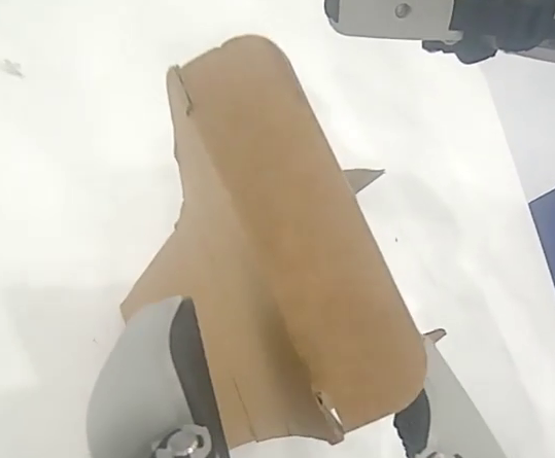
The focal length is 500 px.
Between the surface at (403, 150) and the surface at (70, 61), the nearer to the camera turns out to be the surface at (70, 61).
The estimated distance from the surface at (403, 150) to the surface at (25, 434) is 346 mm.
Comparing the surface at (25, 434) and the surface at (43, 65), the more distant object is the surface at (43, 65).
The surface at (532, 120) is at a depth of 2266 mm.
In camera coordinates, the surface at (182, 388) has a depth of 99 mm.
